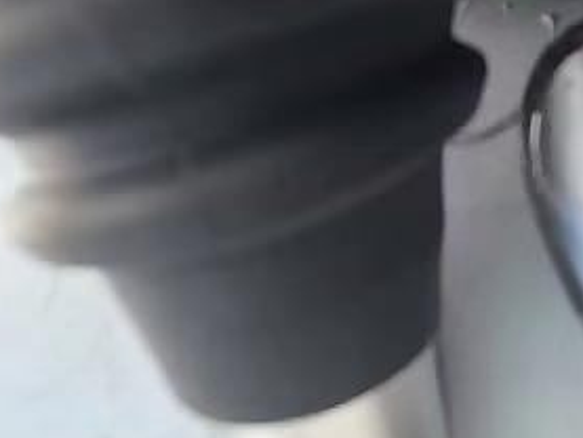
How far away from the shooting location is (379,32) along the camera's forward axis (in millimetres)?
55

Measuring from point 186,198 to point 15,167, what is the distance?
5.4 cm

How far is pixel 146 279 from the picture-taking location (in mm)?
78

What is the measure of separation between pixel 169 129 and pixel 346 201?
0.063 ft

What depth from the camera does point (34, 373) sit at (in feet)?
0.384

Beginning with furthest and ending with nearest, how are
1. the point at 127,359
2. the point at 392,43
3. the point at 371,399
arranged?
the point at 127,359
the point at 371,399
the point at 392,43

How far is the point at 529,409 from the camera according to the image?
0.295 ft

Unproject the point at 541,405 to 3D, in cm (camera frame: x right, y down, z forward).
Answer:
(3.6, 2.7, 8.9)

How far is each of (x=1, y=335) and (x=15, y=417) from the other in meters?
0.014

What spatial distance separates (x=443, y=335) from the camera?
90 millimetres

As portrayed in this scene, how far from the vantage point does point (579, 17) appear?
0.255 feet

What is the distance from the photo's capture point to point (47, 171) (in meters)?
0.073

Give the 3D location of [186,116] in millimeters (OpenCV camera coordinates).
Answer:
(-10, -10, 63)

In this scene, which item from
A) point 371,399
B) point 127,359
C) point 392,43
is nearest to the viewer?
point 392,43

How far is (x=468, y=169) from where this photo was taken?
0.080 m

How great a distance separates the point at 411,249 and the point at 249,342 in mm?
23

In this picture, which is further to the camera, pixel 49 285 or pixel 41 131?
pixel 49 285

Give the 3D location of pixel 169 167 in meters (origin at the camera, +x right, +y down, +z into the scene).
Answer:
(-0.012, -0.005, 0.067)

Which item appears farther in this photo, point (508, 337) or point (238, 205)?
point (508, 337)

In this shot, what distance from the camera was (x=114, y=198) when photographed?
71 millimetres

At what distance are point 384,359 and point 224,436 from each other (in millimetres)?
25

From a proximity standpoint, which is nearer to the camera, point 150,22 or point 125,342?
point 150,22
